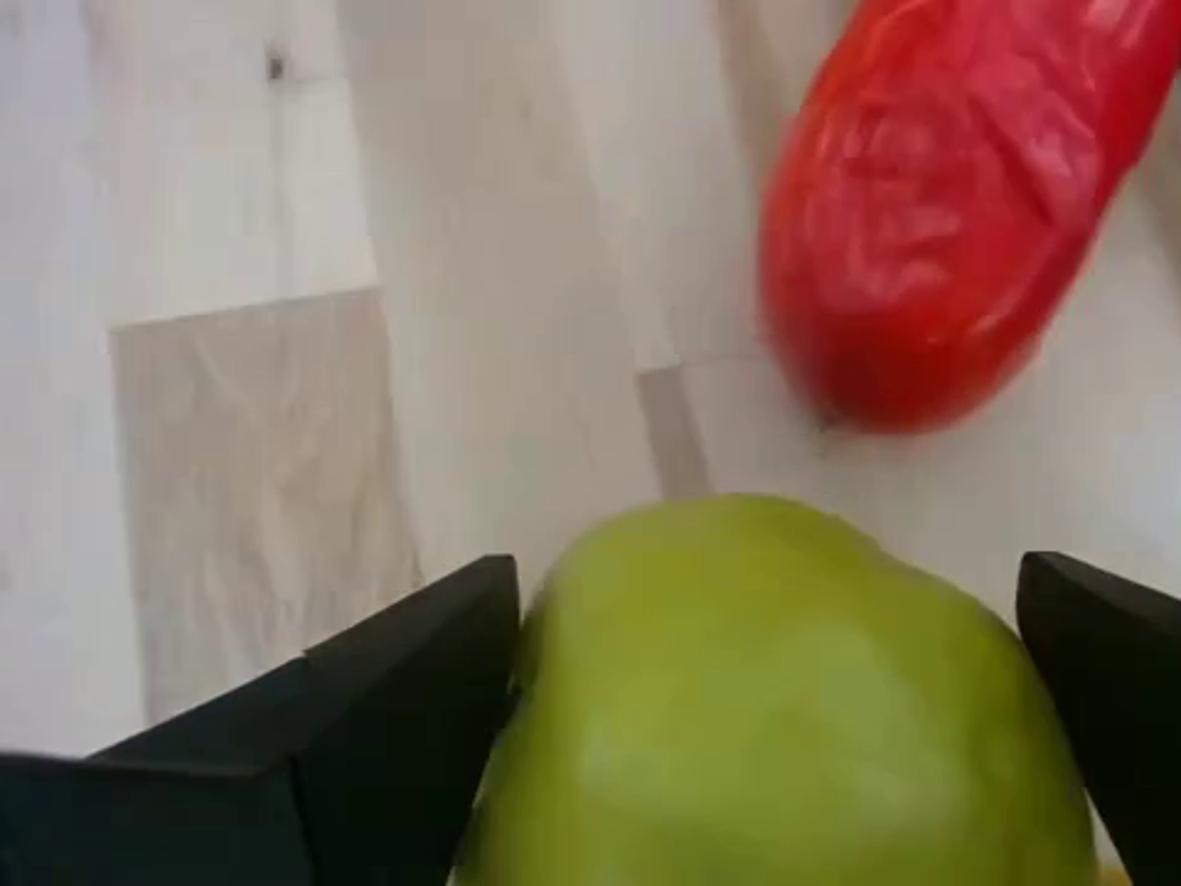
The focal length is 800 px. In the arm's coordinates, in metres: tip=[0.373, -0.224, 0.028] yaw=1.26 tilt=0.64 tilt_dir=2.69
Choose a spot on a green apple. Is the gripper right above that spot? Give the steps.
Green apple: pixel (778, 702)
Spot straight below the gripper: (779, 589)
Offset right in the image ≈ -0.006 m
Offset up in the image ≈ -0.014 m
Image right, in the arm's axes = (cos(yaw), sin(yaw)) = (cos(1.26), sin(1.26)) = (0.306, 0.952)
Image up, in the arm's axes = (-sin(yaw), cos(yaw)) = (-0.952, 0.306)
Move = offset right * image right + offset up * image up = -0.006 * (0.306, 0.952) + (-0.014) * (-0.952, 0.306) = (0.011, -0.010) m
New position = tip + move = (0.373, -0.224) + (0.011, -0.010) = (0.384, -0.234) m
Length of the move = sqrt(0.011^2 + (-0.010)^2) = 0.015 m
Lined up (within 0.02 m)? 0.015 < 0.02, so yes
